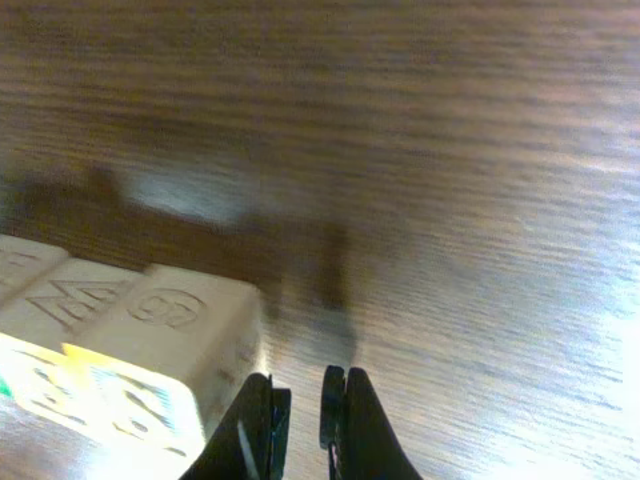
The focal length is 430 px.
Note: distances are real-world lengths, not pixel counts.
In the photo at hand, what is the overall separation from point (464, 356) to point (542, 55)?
0.187 ft

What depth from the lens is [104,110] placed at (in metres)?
0.09

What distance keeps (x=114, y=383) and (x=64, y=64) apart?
0.07 m

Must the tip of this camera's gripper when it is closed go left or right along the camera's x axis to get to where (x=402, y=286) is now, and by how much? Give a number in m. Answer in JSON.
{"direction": "right", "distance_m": 0.026}

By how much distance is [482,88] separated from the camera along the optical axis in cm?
6.6

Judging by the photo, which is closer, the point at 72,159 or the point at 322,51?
the point at 322,51

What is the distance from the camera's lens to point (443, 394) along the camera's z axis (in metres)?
0.10

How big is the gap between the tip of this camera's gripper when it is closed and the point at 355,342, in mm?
21

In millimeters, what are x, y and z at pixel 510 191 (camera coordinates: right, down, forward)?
(30, -8, 72)

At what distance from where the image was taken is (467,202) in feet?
0.25

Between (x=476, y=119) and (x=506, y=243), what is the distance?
22 mm

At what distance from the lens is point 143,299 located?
0.311 feet

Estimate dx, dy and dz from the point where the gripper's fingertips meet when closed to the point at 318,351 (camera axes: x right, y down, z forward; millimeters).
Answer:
(9, -8, 10)

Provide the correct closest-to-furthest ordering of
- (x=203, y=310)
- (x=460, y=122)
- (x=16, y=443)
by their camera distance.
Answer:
1. (x=460, y=122)
2. (x=203, y=310)
3. (x=16, y=443)

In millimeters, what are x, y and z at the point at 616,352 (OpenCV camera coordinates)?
(51, 20, 80)

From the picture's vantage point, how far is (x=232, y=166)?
0.09 meters

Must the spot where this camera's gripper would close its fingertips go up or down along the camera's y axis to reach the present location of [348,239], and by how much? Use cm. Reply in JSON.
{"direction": "up", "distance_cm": 3.5}

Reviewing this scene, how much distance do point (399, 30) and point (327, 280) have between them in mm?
50

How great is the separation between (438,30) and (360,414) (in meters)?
0.06

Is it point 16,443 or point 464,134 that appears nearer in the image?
point 464,134

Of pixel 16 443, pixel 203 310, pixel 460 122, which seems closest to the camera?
pixel 460 122

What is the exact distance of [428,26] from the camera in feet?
0.21

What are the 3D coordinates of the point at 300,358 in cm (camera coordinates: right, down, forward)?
(-0.5, 2.9, 10.8)

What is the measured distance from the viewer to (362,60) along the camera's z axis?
6.9 centimetres

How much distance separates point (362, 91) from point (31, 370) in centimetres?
9.6

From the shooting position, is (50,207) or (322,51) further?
(50,207)

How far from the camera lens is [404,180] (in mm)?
77
